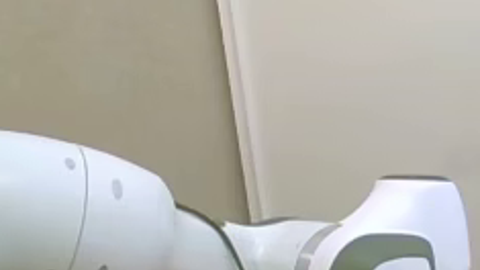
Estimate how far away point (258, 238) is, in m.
0.723
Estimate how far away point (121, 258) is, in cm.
50.8
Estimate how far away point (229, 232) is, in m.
0.702
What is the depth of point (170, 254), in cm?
54.2
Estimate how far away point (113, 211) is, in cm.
50.1
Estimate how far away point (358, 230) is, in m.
0.658
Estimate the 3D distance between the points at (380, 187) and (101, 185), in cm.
28.0
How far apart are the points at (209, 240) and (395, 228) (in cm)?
15.8
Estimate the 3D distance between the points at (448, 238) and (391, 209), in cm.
6.0
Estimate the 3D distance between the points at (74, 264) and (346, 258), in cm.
22.2
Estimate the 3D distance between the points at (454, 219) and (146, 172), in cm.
29.0
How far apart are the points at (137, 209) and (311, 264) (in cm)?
18.8
